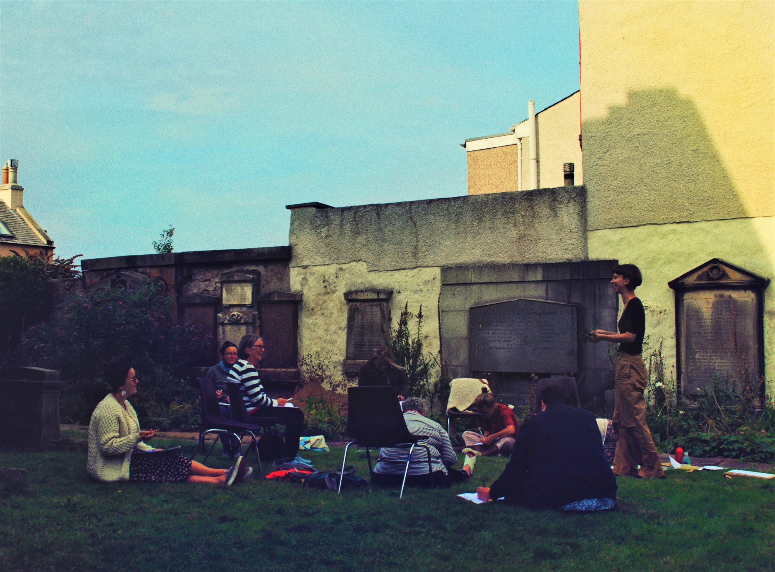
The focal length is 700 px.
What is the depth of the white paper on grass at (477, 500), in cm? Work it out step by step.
Endpoints: (458, 493), (501, 500)
True span ≈ 32.1 cm
Apparent span = √((501 − 458)² + (500 − 493)²) = 44 px
Distance = focal length × true span / apparent span = 700 × 32.1 / 44 = 510.7 cm
